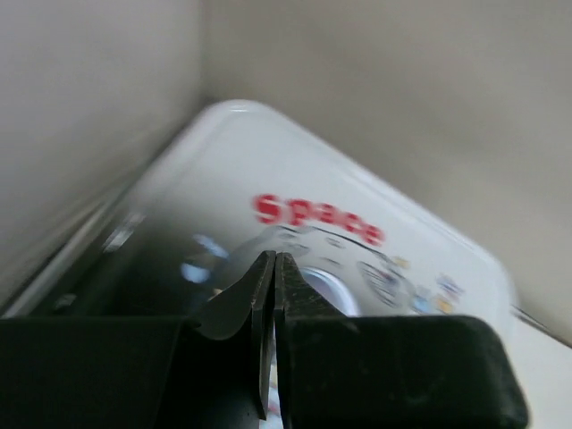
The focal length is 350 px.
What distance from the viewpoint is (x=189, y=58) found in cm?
47.7

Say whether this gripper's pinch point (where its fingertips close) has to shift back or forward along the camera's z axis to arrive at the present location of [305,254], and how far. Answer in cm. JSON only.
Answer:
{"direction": "forward", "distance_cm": 16.8}

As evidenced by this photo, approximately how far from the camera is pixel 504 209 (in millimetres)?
490

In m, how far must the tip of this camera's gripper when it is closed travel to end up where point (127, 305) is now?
0.16

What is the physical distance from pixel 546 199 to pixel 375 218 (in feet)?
0.86

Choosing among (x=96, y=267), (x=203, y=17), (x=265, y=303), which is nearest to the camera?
(x=265, y=303)

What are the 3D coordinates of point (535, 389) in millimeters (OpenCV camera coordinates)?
(417, 286, 583)

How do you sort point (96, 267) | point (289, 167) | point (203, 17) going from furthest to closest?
1. point (203, 17)
2. point (289, 167)
3. point (96, 267)

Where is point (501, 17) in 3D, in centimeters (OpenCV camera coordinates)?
(19.7, -18.7, 32.0)

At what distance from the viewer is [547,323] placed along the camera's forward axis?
637 mm

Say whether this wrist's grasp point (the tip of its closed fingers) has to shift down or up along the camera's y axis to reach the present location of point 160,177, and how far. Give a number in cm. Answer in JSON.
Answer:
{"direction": "up", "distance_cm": 5.3}

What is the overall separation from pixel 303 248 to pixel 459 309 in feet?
0.56

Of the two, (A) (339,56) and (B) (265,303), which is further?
(A) (339,56)

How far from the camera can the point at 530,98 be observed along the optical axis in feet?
1.19

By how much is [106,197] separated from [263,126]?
0.28m

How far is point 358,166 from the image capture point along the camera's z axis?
0.37 metres

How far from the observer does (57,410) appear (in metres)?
0.03

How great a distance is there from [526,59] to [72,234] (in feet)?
1.88

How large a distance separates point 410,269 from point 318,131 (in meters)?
0.28

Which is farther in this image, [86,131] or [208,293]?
[86,131]

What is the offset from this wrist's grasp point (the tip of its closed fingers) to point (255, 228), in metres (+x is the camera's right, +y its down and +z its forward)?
(-0.024, -0.008, 0.164)

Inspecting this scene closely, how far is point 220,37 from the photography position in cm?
48.4

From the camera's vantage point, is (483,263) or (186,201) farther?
(483,263)

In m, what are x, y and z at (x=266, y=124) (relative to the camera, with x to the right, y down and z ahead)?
(-0.022, -0.097, 0.358)

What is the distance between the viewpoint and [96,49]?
1.049 feet

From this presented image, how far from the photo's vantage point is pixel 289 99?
1.697 feet

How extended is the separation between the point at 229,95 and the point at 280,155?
276 mm
